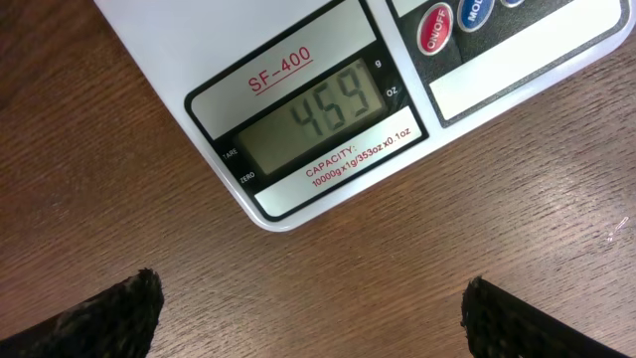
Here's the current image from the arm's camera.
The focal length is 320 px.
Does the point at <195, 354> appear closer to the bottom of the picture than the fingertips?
Yes.

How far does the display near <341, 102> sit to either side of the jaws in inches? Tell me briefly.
It comes to 0.3 inches to the right.

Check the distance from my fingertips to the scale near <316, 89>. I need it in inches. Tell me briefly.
I estimate 2.6 inches.

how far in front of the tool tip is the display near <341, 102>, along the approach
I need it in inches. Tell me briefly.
1.6 inches ahead.

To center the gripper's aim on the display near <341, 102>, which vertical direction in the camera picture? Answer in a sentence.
It has to go up to point at the display near <341, 102>.

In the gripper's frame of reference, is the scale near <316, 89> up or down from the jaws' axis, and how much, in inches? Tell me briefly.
Shift 2.0 inches up.

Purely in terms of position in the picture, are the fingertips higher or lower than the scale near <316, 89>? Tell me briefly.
The fingertips are lower in the picture.

